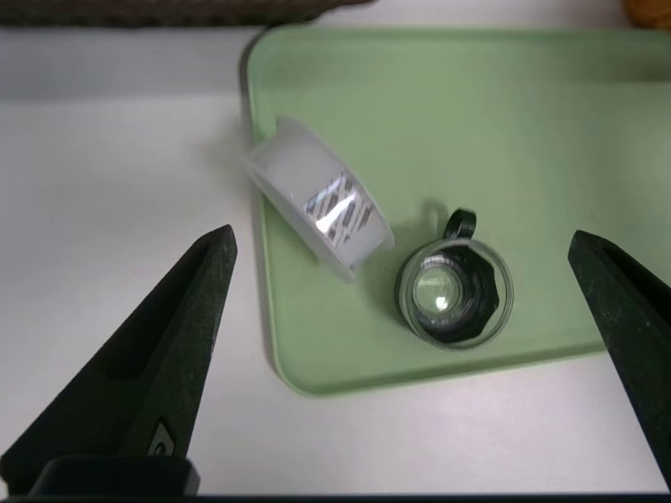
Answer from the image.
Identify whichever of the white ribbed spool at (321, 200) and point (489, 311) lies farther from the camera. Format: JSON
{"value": "point (489, 311)"}

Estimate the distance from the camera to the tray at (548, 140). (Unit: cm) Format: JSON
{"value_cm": 36.4}

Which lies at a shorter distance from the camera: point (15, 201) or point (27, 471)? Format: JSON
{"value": "point (27, 471)"}

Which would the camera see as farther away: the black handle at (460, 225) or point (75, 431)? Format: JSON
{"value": "black handle at (460, 225)"}

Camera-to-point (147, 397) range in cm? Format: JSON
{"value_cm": 7.3}

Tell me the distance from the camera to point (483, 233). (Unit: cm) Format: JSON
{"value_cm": 35.2}

